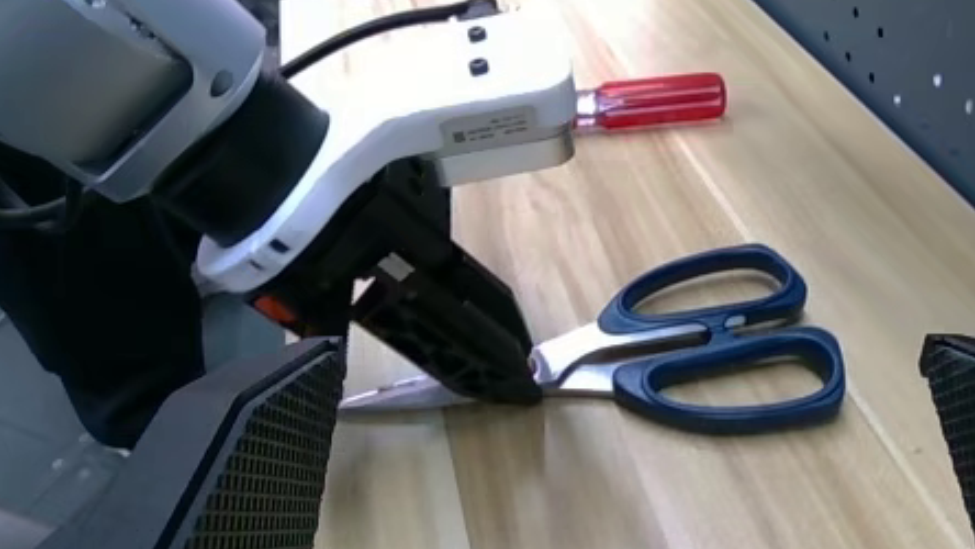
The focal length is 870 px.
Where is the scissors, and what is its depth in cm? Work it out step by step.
Position in the image: (624, 359)
Edges: (534, 375), (816, 328)
Apparent size = sqrt((816 - 534)^2 + (375 - 328)^2) = 286 px
Physical size: about 10.2 cm
Distance = focal length * physical size / apparent size = 870 * 10.2 / 286 = 31.0 cm
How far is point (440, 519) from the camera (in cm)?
27.4
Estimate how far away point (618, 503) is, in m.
0.27
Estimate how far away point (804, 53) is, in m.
0.49
